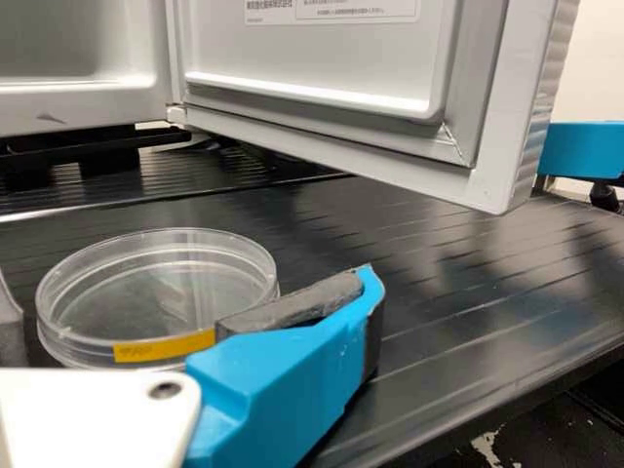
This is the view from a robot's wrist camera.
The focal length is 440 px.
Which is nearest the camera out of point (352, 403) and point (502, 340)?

point (352, 403)

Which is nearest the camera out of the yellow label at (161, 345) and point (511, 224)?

yellow label at (161, 345)

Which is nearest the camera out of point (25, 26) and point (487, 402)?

point (487, 402)

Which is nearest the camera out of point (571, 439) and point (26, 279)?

point (26, 279)

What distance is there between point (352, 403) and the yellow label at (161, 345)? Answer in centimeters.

7.1

